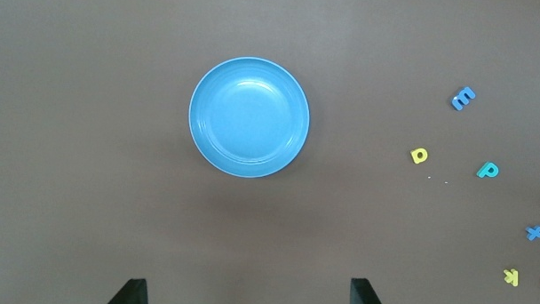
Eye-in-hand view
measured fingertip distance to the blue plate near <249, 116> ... 435 millimetres
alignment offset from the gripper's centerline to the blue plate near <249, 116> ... left by 29 millimetres and up by 91 millimetres
